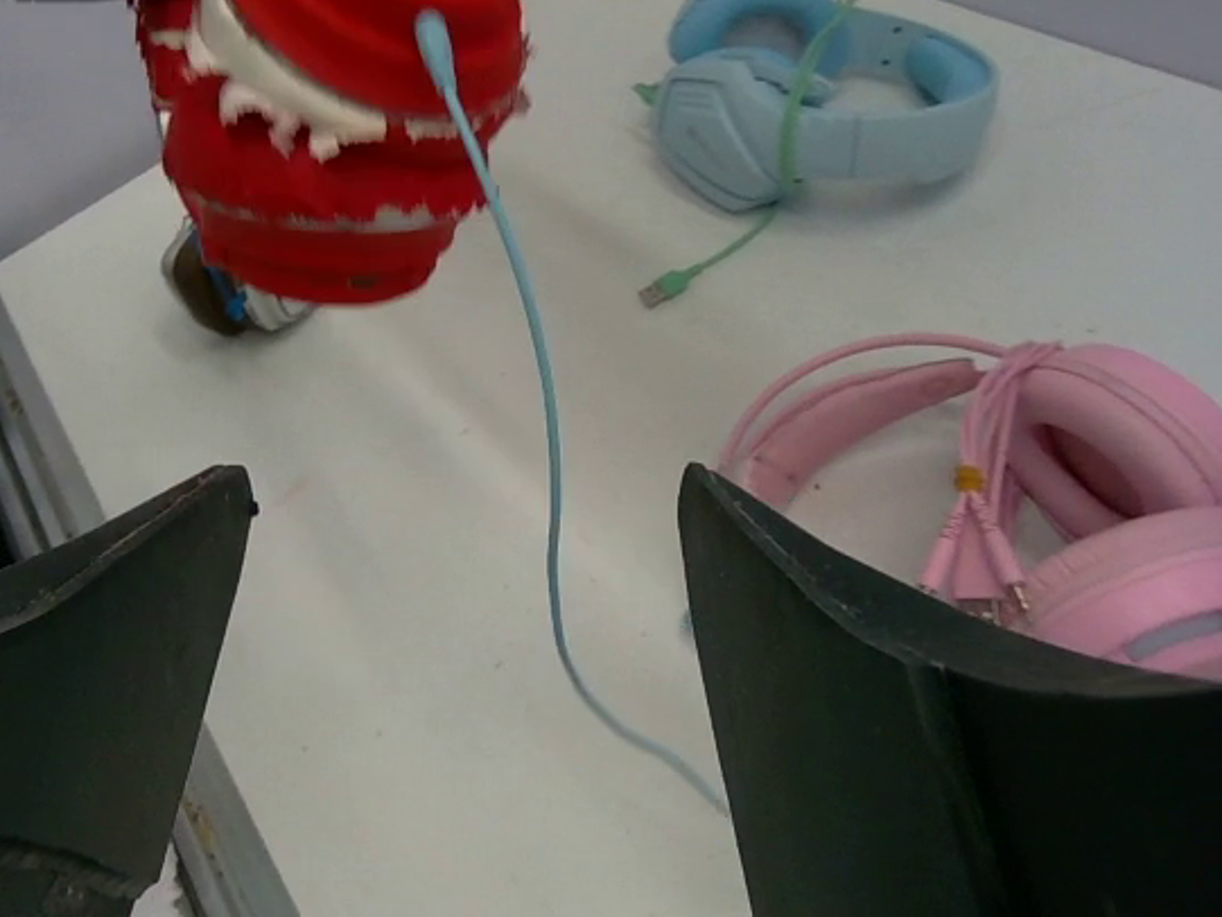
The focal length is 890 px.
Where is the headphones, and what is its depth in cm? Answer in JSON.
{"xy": [721, 102], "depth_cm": 53.0}
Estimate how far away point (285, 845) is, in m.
0.40
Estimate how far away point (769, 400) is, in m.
0.45
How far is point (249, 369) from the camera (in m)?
0.60
